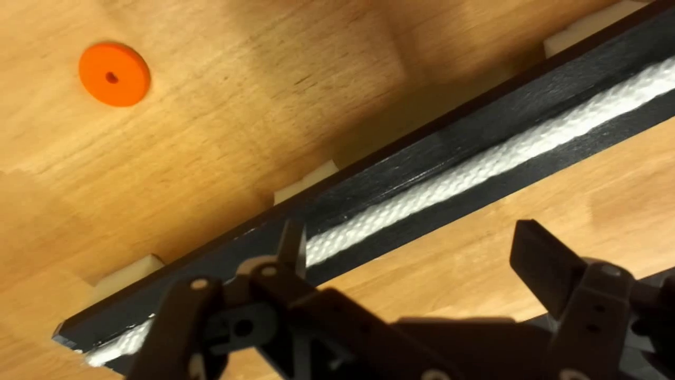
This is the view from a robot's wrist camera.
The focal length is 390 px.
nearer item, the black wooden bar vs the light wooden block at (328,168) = the black wooden bar
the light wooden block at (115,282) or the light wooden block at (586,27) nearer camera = the light wooden block at (586,27)
